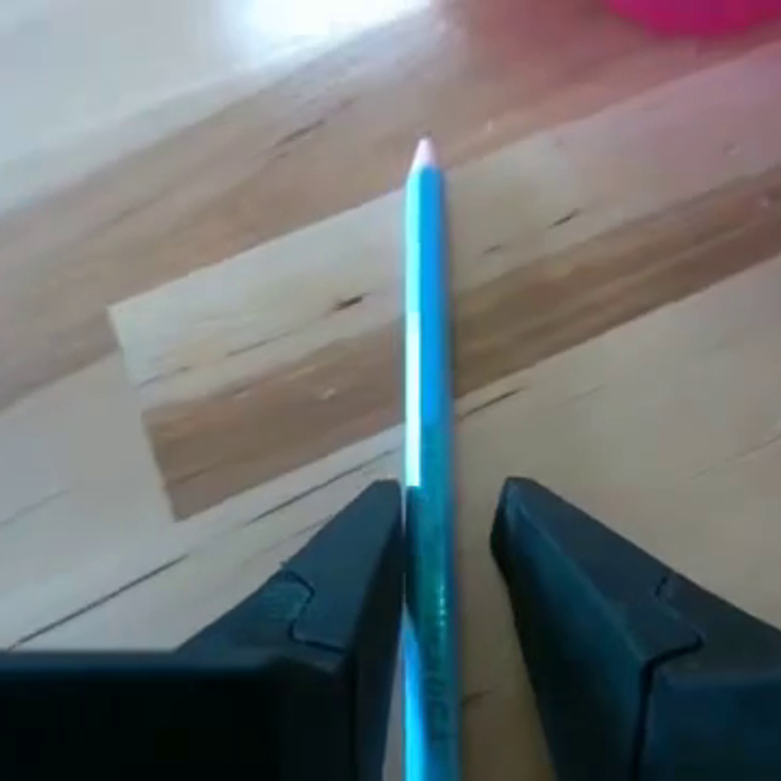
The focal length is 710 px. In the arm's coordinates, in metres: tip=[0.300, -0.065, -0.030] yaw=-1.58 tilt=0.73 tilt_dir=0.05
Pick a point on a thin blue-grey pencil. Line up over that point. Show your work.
Thin blue-grey pencil: at (424, 391)
Going straight down, the gripper lands at: (467, 519)
Error right in the image ≈ -0.006 m
Error up in the image ≈ 0.012 m
Image right, in the arm's axes = (cos(yaw), sin(yaw)) = (cos(-1.58), sin(-1.58)) = (-0.009, -1.000)
Image up, in the arm's axes = (-sin(yaw), cos(yaw)) = (1.000, -0.009)
Move = error right × image right + error up × image up = -0.006 × (-0.009, -1.000) + 0.012 × (1.000, -0.009) = (0.012, 0.006) m
Goal = tip + move = (0.300, -0.065) + (0.012, 0.006) = (0.312, -0.059) m
Length of the move = √(0.012² + 0.006²) = 0.013 m
Lined up already (within 0.02 m)? 0.013 < 0.02, so yes
